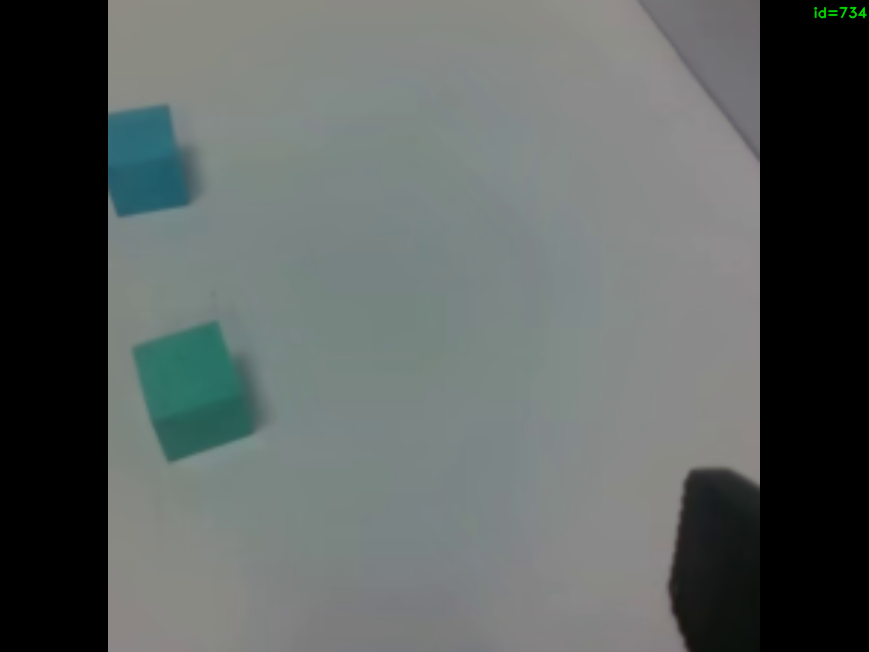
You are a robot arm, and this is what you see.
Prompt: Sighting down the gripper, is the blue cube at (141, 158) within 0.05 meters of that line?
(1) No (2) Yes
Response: (1) No

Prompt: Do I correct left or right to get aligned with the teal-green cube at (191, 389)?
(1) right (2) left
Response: (2) left

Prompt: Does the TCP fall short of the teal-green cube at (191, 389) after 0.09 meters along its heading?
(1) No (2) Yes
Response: (2) Yes

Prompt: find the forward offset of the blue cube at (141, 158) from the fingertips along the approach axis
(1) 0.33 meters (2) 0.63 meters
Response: (1) 0.33 meters

